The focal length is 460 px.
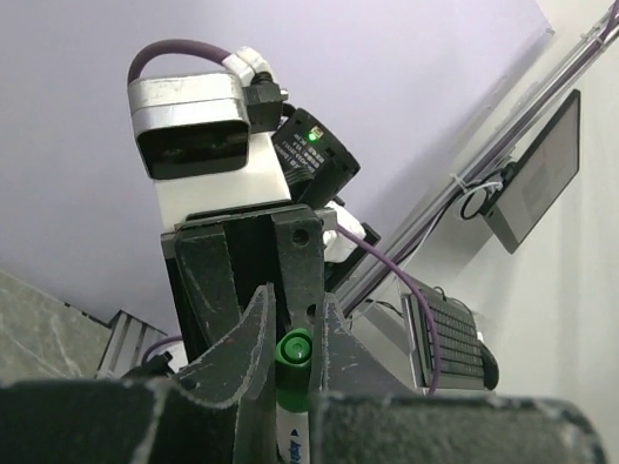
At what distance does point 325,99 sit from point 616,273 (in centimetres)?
81.1

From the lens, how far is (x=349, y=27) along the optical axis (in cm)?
68.8

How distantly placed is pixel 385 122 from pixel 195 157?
24.61 inches

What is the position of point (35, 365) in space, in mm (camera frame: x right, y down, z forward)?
(-346, 170, 582)

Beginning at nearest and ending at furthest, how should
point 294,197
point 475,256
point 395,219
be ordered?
point 294,197 < point 395,219 < point 475,256

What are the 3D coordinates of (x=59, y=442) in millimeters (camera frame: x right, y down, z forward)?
(-17, 14, 31)

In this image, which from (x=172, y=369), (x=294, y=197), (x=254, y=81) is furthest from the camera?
(x=172, y=369)

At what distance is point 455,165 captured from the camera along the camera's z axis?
0.831 meters

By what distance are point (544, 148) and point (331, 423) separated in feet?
2.222

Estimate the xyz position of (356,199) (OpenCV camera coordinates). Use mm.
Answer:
(83, -58, 813)

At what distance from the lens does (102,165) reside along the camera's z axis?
690 mm

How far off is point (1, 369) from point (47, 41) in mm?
418

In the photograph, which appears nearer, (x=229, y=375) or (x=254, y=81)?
(x=229, y=375)

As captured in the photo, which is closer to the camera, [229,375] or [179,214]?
[229,375]

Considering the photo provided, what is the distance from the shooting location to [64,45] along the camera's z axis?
619mm

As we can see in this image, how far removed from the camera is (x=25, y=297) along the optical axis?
66.3 cm

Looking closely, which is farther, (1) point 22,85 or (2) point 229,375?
(1) point 22,85

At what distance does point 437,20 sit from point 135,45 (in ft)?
1.467

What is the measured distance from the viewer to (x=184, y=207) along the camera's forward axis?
200 mm

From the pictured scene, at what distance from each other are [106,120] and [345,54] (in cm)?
36.4

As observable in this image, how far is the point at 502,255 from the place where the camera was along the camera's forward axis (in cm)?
96.7

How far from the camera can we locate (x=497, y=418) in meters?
0.031

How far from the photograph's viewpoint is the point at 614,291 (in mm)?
1059
